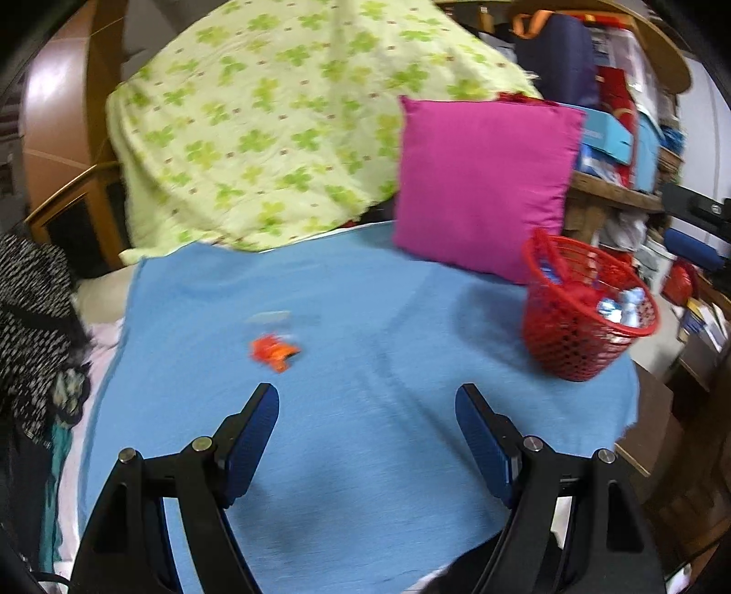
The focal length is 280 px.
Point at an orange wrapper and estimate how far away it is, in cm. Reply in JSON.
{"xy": [273, 350], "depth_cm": 37.8}
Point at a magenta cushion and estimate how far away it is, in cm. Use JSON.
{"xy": [484, 187], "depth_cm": 43.2}
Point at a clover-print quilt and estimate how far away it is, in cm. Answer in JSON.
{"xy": [273, 128], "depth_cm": 81.1}
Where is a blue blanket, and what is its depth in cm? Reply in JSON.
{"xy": [365, 320], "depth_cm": 44.8}
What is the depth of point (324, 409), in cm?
32.2
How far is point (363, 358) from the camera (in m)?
0.380
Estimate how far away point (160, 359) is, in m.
0.413
